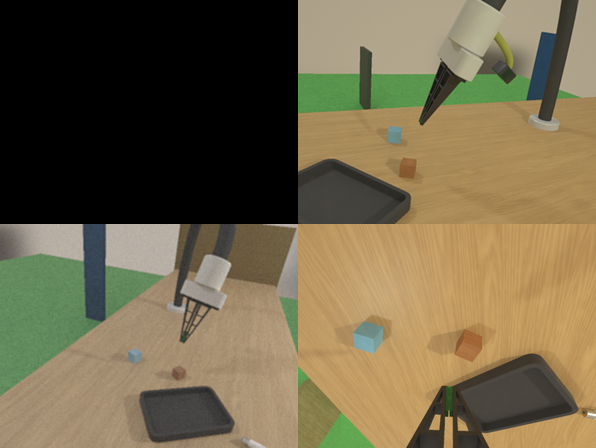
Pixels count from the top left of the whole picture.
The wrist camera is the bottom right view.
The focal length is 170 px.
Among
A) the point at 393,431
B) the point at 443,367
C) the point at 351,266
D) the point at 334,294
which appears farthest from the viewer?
the point at 393,431

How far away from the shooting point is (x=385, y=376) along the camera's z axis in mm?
327

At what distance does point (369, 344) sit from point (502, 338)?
0.18 m

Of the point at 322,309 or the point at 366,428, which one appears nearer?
the point at 322,309

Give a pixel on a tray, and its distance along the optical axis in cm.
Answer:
[516,395], 29.2 cm

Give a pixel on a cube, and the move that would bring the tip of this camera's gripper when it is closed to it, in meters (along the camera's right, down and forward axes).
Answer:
(468,345), offset (0.024, -0.035, 0.059)

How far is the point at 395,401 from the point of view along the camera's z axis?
375mm

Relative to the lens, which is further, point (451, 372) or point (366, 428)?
point (366, 428)

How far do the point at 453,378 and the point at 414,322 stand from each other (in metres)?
0.12

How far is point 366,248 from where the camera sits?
0.619ft

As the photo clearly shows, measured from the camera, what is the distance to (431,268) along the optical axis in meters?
0.19

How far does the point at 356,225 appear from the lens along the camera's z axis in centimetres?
17.7

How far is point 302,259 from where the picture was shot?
0.686ft

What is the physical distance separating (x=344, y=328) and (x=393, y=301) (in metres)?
0.10

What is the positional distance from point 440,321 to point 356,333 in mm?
112

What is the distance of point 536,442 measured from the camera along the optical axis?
0.39m

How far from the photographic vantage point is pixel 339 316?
255 mm

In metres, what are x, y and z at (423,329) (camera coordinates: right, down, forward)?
(-0.032, -0.009, 0.244)

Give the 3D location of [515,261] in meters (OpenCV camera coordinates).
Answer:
(0.068, -0.073, 0.173)
